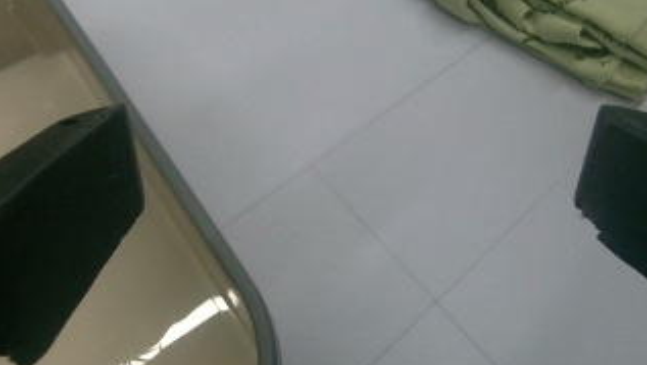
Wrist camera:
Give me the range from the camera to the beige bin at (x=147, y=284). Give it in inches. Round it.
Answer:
Approximately 8 inches.
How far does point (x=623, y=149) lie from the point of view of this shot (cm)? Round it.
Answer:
Close to 7 centimetres.
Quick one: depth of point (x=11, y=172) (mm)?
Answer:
Maybe 63 millimetres.
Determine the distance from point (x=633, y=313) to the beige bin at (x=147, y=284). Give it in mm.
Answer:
226 millimetres or so.
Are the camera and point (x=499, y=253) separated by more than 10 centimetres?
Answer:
yes
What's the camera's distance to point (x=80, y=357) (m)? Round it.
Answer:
The camera is 0.19 metres from point (x=80, y=357).
